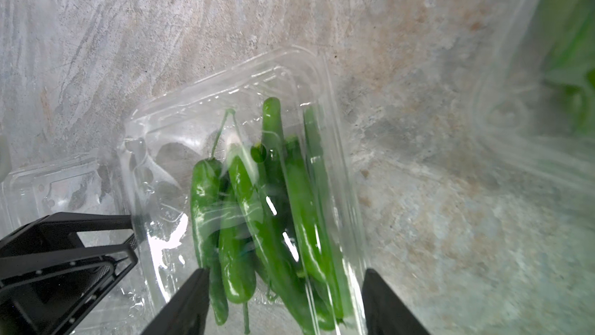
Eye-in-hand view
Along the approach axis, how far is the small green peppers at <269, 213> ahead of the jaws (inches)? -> Still 1.8 in.
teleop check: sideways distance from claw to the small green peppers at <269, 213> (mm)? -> About 15 mm to the left, I think.
